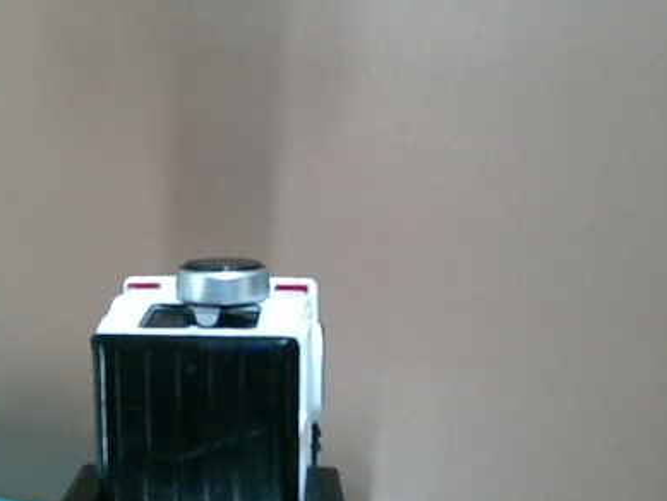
which nearer the surface at (x=256, y=143) vs the surface at (x=168, y=356): The surface at (x=168, y=356).
pixel of the white jeep toy: (x=208, y=465)
